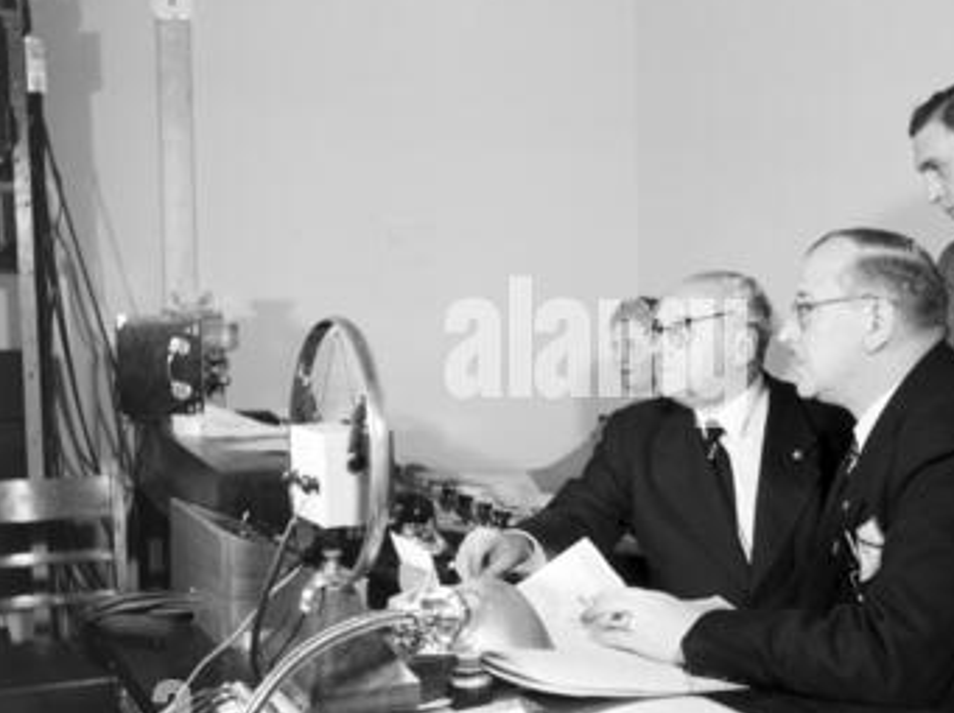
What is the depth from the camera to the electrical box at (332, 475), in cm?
131.5
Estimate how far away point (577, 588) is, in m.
1.351
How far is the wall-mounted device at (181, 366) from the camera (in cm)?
226.2
